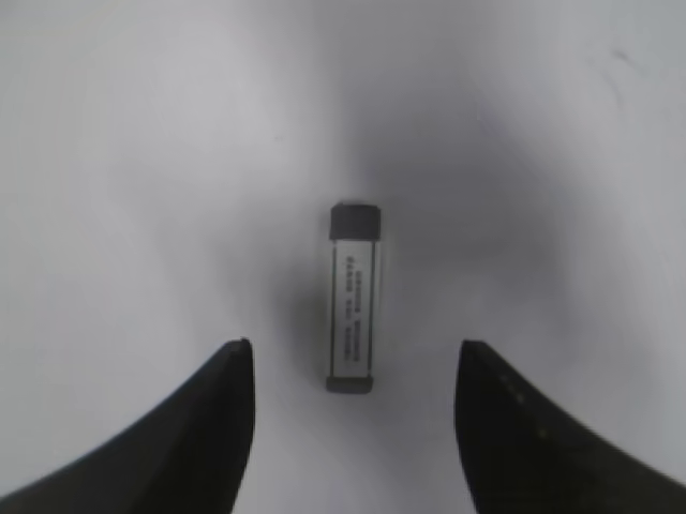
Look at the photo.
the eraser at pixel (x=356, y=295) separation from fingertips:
1.9 in
